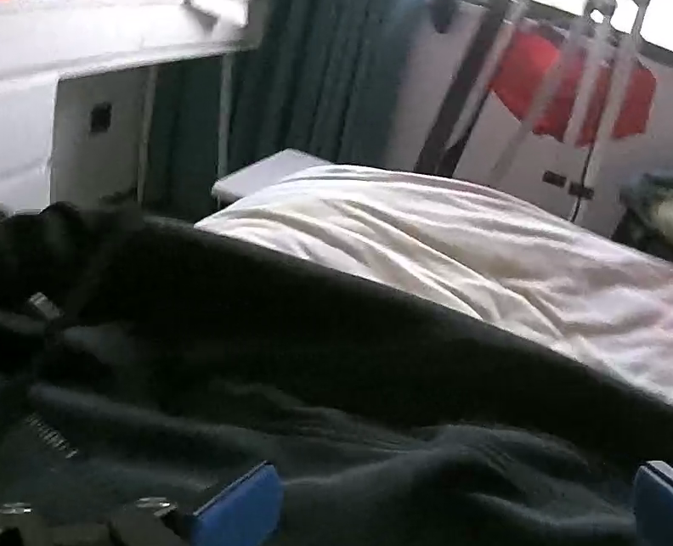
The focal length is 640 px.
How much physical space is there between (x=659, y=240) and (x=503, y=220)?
954mm

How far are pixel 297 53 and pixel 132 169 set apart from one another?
0.730 m

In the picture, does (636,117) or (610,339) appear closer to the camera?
(610,339)

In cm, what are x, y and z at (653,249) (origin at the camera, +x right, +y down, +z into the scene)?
(78.0, -6.9, 143.8)

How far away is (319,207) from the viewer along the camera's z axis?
70.2cm

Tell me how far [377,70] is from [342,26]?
18.9 centimetres

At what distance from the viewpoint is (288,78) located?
6.650 ft

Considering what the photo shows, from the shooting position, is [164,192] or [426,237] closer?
[426,237]

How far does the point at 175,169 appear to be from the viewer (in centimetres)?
224.0

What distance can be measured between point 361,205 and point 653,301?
0.346m

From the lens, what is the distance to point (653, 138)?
1.692 m

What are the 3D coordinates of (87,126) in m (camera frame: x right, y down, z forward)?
(-0.827, -0.482, 1.935)

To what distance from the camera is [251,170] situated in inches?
59.68

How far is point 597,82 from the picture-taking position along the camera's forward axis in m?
1.356

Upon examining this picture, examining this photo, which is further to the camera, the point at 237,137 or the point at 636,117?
the point at 237,137

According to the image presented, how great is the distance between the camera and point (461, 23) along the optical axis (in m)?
1.860

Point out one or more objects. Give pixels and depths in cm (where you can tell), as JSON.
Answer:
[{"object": "bed", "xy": [537, 260], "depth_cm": 66.7}, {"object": "black trousers", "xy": [212, 371]}, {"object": "white dresser", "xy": [26, 100], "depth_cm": 117.3}]

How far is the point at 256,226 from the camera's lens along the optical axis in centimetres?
66.9
